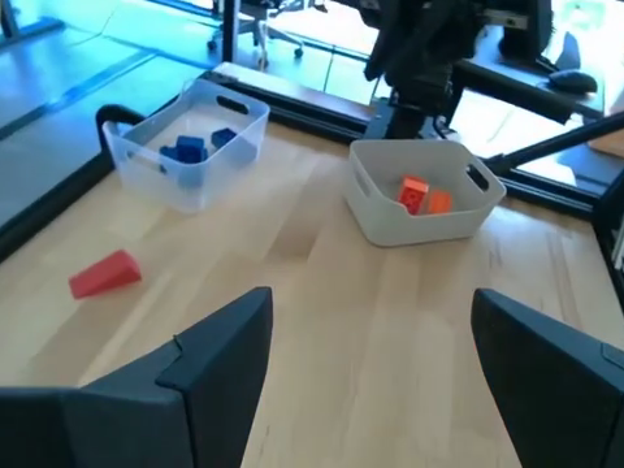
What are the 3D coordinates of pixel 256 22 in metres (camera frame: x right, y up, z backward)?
(-0.391, 1.505, -3.014)

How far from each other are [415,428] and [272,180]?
40.4 centimetres

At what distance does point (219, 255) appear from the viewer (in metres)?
0.52

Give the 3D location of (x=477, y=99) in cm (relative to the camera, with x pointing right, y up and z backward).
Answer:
(42.8, 34.7, -106.3)

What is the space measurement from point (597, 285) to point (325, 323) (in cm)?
42.3

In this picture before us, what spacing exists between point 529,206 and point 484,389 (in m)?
0.41

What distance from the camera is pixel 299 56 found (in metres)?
3.27

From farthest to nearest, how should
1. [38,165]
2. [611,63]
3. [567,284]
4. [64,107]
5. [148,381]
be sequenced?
[611,63] > [64,107] > [38,165] > [567,284] > [148,381]

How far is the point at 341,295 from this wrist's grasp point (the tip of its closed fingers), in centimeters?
39.8

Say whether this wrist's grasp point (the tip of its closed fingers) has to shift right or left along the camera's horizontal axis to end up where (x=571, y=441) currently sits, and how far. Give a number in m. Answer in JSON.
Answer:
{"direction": "right", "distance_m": 0.027}

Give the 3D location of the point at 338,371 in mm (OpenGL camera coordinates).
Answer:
(28, -141, -428)

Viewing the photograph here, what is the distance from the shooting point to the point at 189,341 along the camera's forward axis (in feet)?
0.25

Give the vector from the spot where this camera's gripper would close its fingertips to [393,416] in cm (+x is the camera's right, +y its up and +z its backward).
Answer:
(6.4, -15.7, -29.3)

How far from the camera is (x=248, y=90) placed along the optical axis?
80.1cm

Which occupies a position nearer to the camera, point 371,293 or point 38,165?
point 371,293

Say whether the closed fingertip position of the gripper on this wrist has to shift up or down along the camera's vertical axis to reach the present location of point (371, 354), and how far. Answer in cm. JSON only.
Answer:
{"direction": "down", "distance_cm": 10.9}

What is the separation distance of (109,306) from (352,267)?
0.28m

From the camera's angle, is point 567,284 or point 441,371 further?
point 567,284

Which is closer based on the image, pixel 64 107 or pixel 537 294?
pixel 537 294

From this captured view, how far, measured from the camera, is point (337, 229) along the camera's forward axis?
0.59 m

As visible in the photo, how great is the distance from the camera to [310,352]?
438mm

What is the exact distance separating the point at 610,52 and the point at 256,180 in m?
3.46

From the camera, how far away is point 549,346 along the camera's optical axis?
0.231 feet

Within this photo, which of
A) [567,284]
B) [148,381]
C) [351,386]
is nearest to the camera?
[148,381]

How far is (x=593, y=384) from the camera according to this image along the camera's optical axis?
0.06 m

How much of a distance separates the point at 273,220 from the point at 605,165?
2.98 m

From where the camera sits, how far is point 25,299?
42.9 cm
